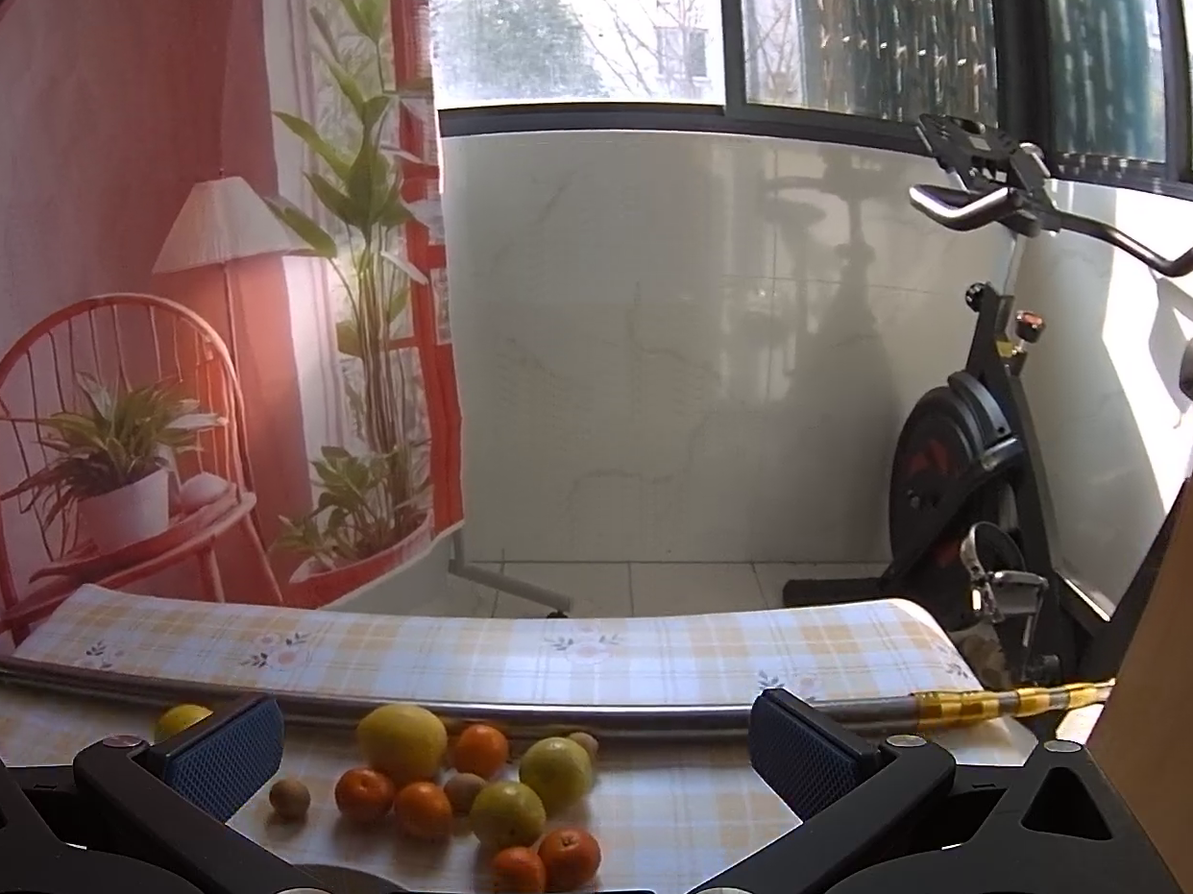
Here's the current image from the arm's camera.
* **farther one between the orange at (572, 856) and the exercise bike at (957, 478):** the exercise bike
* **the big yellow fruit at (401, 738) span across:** 6.0 cm
